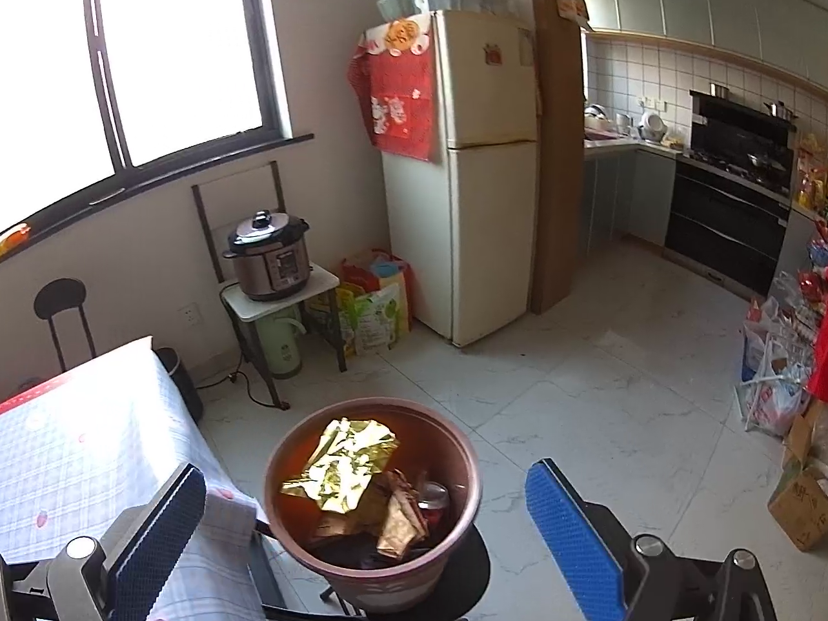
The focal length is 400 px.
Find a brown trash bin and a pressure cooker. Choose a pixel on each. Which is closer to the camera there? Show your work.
Brown trash bin: pixel (435, 446), depth ≈ 52.1 cm
Pressure cooker: pixel (266, 245), depth ≈ 123.6 cm
Depths: 52.1 < 123.6
Closer to the camera: brown trash bin
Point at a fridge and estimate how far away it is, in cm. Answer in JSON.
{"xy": [463, 210], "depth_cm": 132.3}
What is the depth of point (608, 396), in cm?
136.9
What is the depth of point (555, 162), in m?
1.427
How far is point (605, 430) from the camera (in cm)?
124.3
